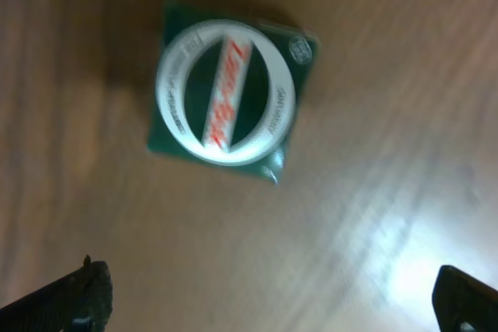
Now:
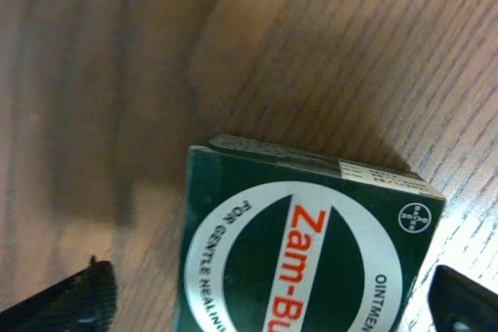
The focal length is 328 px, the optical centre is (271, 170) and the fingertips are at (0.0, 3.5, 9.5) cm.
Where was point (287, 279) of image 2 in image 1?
[225, 91]
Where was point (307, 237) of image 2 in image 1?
[237, 64]
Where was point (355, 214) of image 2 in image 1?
[265, 47]
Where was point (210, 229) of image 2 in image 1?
[176, 54]
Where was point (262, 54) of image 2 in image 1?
out of view
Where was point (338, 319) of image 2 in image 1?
[254, 113]
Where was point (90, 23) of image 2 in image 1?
out of view
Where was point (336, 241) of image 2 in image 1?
[255, 67]
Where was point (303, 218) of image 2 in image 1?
[234, 49]
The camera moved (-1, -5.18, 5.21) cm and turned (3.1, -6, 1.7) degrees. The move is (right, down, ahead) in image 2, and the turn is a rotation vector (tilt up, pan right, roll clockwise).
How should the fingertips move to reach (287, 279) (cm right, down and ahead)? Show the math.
In image 1: (225, 91)
Lens distortion: small
Without the rotation = (225, 91) rotated by (-3.1, 6, -1.7) degrees = (258, 111)
Shift in y = 111 - 279 = -168 px
Pixels from centre = 111 - 170 = -59 px
Depth = (focal length × move down - pixels from centre × move ahead) / shift = (328 × (-5.18) - (-59) × 5.21) / (-168) = (-1699.04 - (-307.39)) / (-168) = -1391.65 / (-168) = 8.3 cm
Right of the camera = (x - centre x) × depth / focal length = (287 - 271) × 8.3 / 328 = 0.4 cm
Down from the camera = (y - centre y) × depth / focal length = (279 - 170) × 8.3 / 328 = 2.8 cm
Offset = (right, down, depth) - fingertips = (0.4, 2.8, 8.3) - (0.0, 3.5, 9.5) = (0.4, -0.7, -1.2) cm
Would the fingertips close on that exact spot? maybe
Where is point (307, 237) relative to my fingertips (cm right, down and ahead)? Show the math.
In image 1: (237, 64)
Lens distortion: small
Without the rotation = (237, 64) rotated by (-3.1, 6, -1.7) degrees = (269, 84)
Shift in y = 84 - 237 = -153 px
Pixels from centre = 84 - 170 = -86 px
Depth = (focal length × move down - pixels from centre × move ahead) / shift = (328 × (-5.18) - (-86) × 5.21) / (-153) = (-1699.04 - (-448.06)) / (-153) = -1250.98 / (-153) = 8.2 cm
Right of the camera = (x - centre x) × depth / focal length = (307 - 271) × 8.2 / 328 = 0.9 cm
Down from the camera = (y - centre y) × depth / focal length = (237 - 170) × 8.2 / 328 = 1.7 cm
Offset = (right, down, depth) - fingertips = (0.9, 1.7, 8.2) - (0.0, 3.5, 9.5) = (0.9, -1.8, -1.3) cm
Would the fingertips close on that exact spot? no
